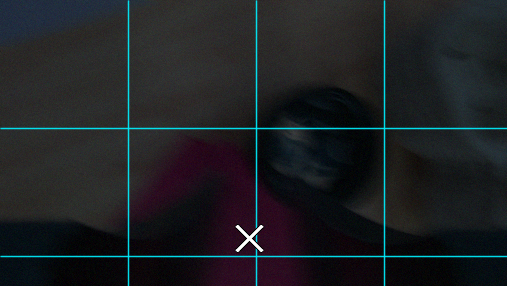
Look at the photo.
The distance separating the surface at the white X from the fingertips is 3.7 inches.
